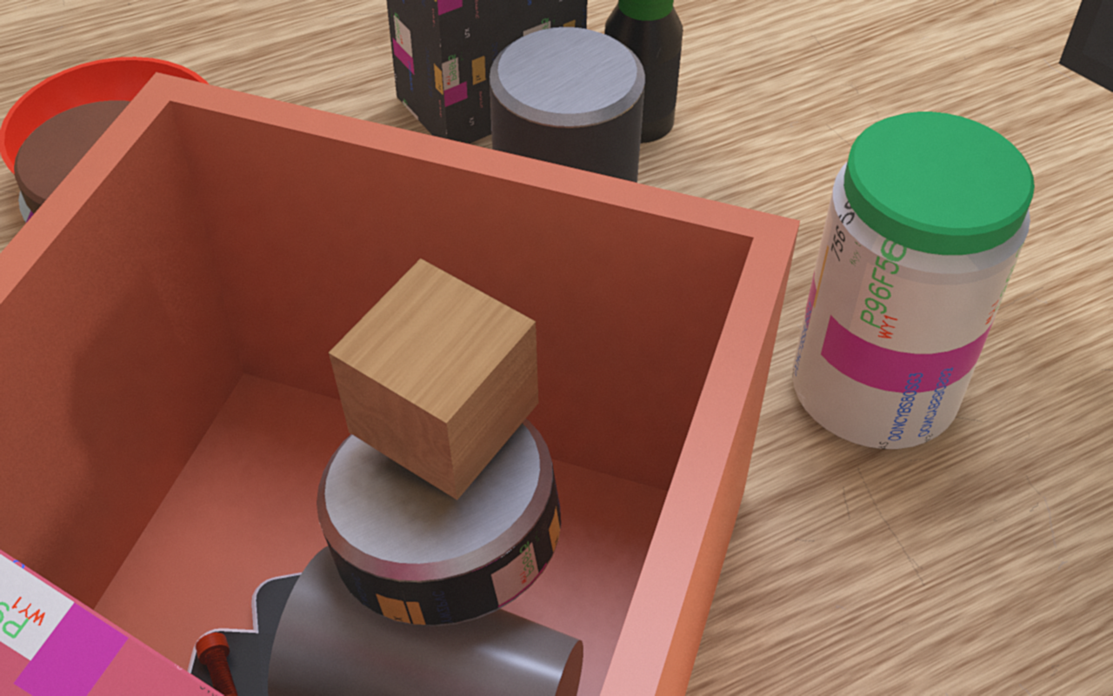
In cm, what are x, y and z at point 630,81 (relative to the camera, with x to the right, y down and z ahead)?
(3.5, -12.5, 61.5)

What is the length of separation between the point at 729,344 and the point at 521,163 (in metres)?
0.113

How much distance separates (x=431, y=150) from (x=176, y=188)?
0.115 metres

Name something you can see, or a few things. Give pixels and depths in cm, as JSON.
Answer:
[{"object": "bolt", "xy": [216, 662], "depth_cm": 51.6}, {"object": "jar", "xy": [909, 276], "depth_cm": 52.2}]

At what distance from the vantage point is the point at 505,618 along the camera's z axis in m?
0.476

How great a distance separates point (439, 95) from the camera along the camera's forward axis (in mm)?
720

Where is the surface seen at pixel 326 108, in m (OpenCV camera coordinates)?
(-0.136, -0.141, 0.772)

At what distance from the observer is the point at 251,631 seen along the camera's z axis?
537 mm

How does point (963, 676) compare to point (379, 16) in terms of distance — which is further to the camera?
point (379, 16)

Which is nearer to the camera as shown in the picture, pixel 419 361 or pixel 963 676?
pixel 419 361

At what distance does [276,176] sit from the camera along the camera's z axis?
522 mm

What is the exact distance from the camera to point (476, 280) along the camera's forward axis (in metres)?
0.529

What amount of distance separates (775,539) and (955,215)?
0.165m

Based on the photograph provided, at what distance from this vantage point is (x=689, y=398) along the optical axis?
540 millimetres

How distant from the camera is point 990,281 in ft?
1.734

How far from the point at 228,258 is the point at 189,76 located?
0.665ft

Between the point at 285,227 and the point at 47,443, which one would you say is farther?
the point at 285,227

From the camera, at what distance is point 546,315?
1.741 ft
